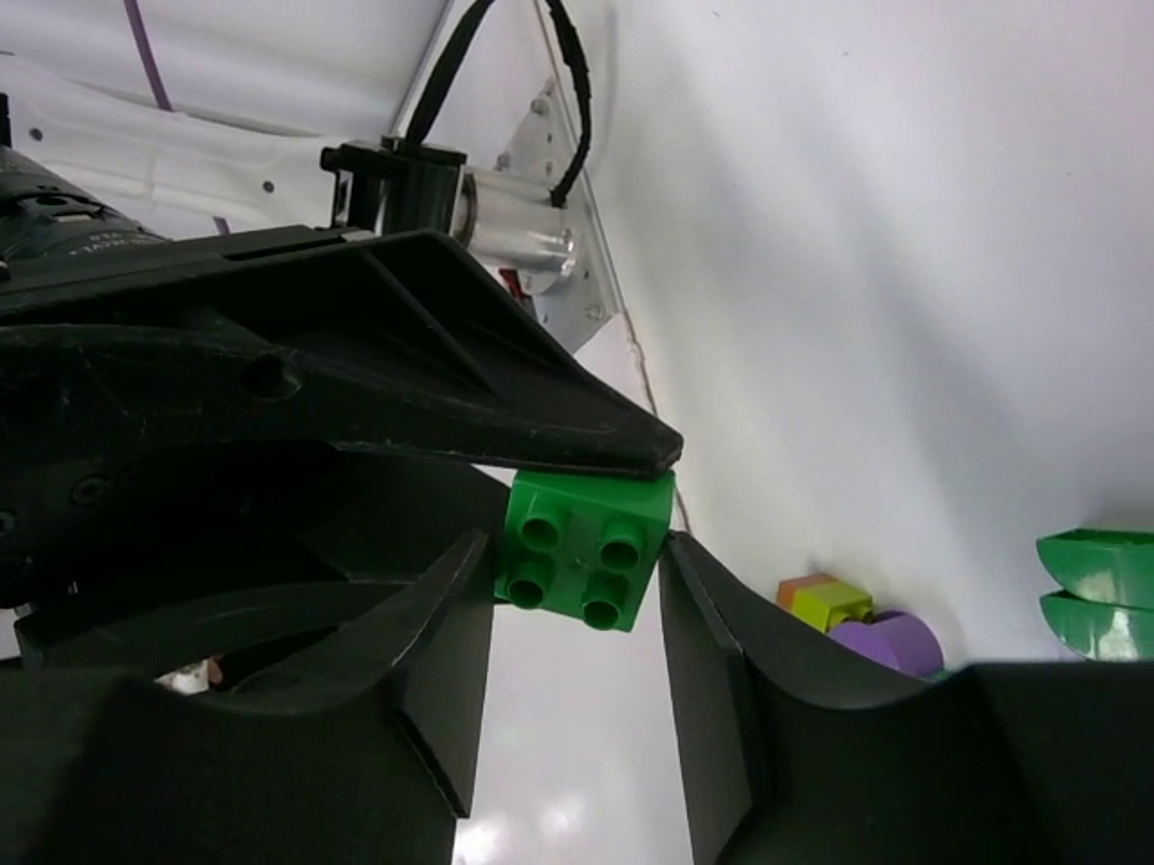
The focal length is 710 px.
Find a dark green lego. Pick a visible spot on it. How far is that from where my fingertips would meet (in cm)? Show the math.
Where the fingertips would meet: pixel (576, 544), depth: about 14.9 cm
Dark green lego: pixel (583, 536), depth: about 14.2 cm
Ahead = object depth - fingertip depth = 14.2 - 14.9 = -0.7 cm
Right of the fingertips: about 0.1 cm
Down from the fingertips: about -0.3 cm
Total distance = sqrt(ahead^2 + right^2 + down^2) = sqrt((-0.7)^2 + 0.1^2 + (-0.3)^2) = 0.8 cm
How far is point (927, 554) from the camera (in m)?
0.30
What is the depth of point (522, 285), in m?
0.54
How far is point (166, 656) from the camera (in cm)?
14.2
